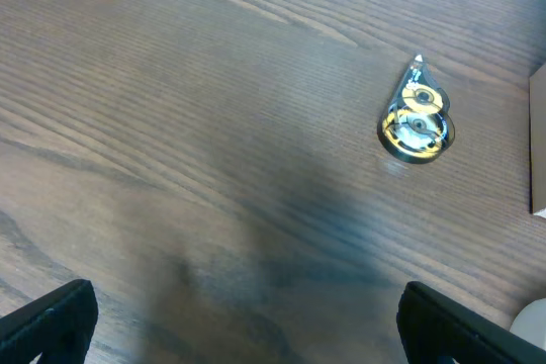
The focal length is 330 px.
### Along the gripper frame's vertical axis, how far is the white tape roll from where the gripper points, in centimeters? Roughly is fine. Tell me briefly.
That's 6 centimeters down, gripper frame.

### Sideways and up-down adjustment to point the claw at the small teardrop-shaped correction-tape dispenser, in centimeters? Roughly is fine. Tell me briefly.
Jog 11 centimeters to the right and 1 centimeter up.

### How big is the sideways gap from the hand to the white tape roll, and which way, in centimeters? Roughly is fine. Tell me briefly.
Best guess: 14 centimeters to the right.

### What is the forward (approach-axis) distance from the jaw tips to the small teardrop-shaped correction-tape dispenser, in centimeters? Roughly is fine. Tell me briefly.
Estimated 14 centimeters.

